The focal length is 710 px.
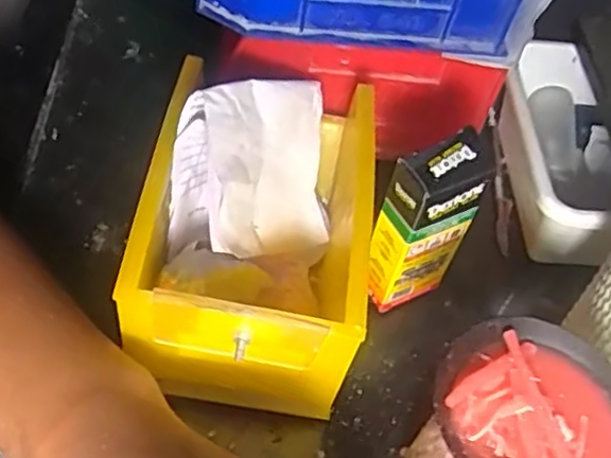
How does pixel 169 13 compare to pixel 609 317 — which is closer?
pixel 609 317

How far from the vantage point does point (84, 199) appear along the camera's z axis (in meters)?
0.41

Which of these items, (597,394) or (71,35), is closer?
(597,394)

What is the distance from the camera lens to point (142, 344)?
31.3cm

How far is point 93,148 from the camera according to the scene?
1.420 feet

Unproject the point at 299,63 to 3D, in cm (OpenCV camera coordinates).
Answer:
(-0.3, -9.3, 39.7)

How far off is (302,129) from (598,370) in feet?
0.64

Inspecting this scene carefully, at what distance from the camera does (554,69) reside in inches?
18.11

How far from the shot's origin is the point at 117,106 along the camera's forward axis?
1.499 feet

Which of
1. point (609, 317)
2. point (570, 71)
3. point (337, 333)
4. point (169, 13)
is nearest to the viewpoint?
point (337, 333)

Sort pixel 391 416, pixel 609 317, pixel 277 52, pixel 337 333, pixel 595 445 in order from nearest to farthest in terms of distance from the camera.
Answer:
1. pixel 595 445
2. pixel 337 333
3. pixel 609 317
4. pixel 391 416
5. pixel 277 52

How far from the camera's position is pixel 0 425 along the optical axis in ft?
0.85

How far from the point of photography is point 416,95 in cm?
41.7

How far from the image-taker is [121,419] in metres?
0.25

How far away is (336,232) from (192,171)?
0.291ft

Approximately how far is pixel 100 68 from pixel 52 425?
0.968 ft

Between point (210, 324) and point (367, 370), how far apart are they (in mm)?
111

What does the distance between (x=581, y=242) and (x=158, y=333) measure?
0.23 metres

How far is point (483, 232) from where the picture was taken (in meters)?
0.43

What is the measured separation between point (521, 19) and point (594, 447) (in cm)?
22.5

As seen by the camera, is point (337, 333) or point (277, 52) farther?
point (277, 52)

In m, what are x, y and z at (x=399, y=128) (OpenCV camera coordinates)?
(0.057, -0.061, 0.436)

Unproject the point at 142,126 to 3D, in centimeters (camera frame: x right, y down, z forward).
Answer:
(-10.3, -6.5, 44.4)
